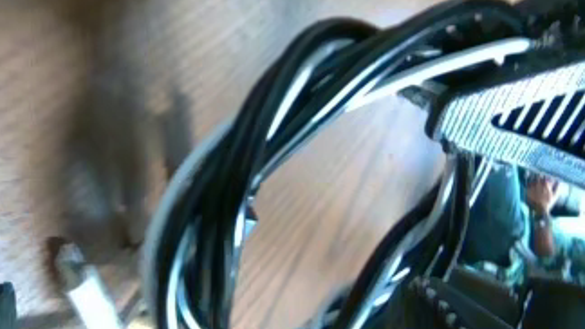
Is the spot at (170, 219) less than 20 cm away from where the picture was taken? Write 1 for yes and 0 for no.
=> 1
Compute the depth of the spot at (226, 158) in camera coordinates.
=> 11.2 cm
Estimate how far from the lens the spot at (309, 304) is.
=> 32.1 cm
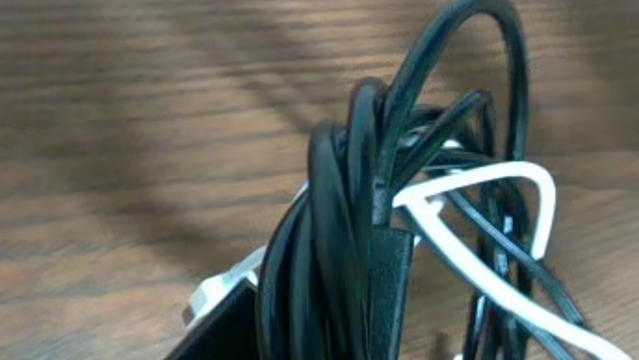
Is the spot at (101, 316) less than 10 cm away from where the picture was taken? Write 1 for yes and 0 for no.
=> 0
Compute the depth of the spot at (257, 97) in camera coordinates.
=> 24.5 cm
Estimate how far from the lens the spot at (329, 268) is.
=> 8.6 cm
